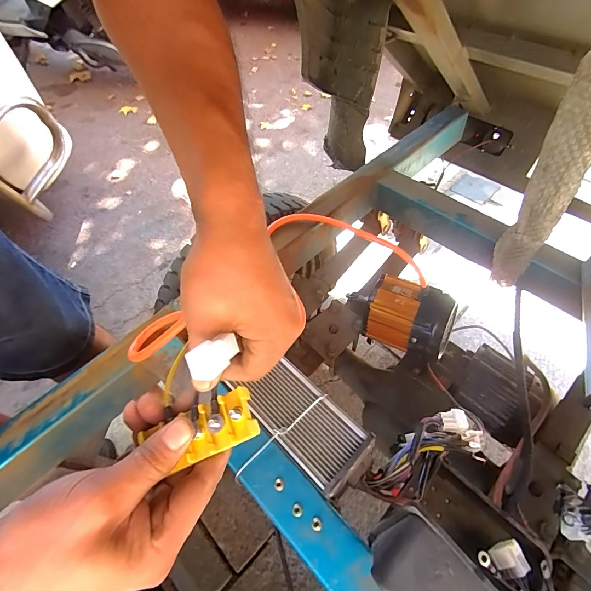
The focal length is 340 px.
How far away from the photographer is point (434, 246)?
119.5 cm

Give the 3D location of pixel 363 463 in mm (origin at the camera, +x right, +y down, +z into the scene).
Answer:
(81, 190, 396)

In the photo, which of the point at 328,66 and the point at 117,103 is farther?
the point at 117,103

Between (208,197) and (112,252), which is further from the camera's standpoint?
(112,252)

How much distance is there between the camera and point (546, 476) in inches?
19.42

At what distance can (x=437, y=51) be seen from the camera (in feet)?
1.870

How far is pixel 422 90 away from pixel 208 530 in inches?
47.23

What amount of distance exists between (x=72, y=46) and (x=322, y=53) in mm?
1841

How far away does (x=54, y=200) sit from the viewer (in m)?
1.475

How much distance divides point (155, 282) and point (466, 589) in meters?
1.174

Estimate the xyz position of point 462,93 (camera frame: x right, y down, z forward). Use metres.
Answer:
(0.374, -0.451, 0.712)

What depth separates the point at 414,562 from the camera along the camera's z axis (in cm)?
22.8

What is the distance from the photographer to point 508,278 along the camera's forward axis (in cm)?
49.6

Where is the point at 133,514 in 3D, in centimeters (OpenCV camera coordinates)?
(-9.5, 13.1, 22.5)

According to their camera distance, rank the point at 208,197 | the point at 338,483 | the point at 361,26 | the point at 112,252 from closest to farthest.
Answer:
the point at 208,197 → the point at 338,483 → the point at 361,26 → the point at 112,252

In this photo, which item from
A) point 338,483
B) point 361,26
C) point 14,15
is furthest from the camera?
point 14,15

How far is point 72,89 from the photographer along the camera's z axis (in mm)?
2073

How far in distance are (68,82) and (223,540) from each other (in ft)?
8.177

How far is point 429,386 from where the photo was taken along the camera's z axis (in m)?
0.599

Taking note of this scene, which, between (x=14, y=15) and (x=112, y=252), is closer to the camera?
(x=112, y=252)

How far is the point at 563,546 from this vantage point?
0.447m

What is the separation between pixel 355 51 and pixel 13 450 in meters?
0.779

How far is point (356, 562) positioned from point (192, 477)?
18.8 cm
